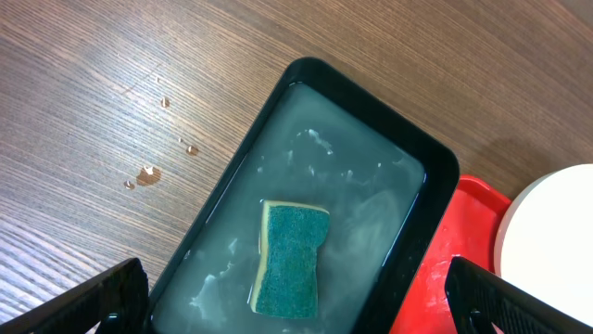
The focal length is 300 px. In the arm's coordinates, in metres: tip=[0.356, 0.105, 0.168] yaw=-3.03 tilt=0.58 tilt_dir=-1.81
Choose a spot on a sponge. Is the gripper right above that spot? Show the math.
Sponge: pixel (292, 260)
Going straight down, the gripper lands at: (251, 220)
Offset right in the picture ~ 0.032 m
Offset up in the picture ~ -0.031 m
Picture right, in the arm's axes = (cos(yaw), sin(yaw)) = (cos(-3.03), sin(-3.03)) = (-0.994, -0.111)
Picture up, in the arm's axes = (-sin(yaw), cos(yaw)) = (0.111, -0.994)
Move = offset right * picture right + offset up * picture up = 0.032 * (-0.994, -0.111) + (-0.031) * (0.111, -0.994) = (-0.035, 0.027) m
New position = tip + move = (0.356, 0.105) + (-0.035, 0.027) = (0.321, 0.132) m
Distance to move = sqrt((-0.035)**2 + 0.027**2) = 0.044 m
Lined up (within 0.02 m)? 0.044 >= 0.02, so no
